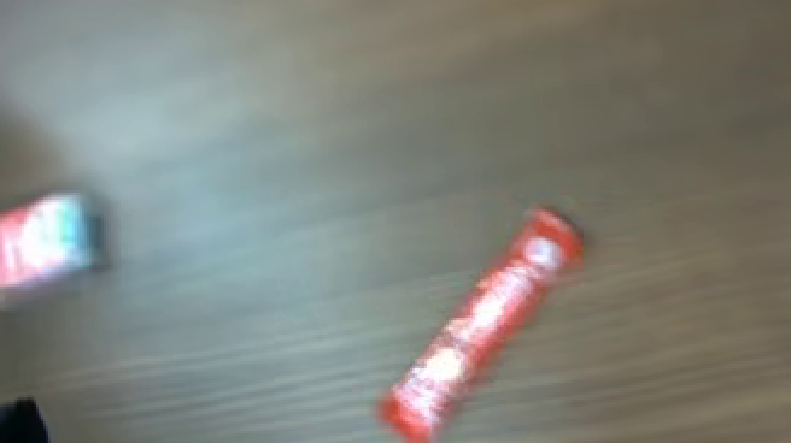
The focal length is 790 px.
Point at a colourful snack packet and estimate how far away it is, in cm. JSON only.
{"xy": [543, 254], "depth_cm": 44.4}
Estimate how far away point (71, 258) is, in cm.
52.4
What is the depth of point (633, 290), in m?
0.430
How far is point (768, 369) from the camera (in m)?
0.403
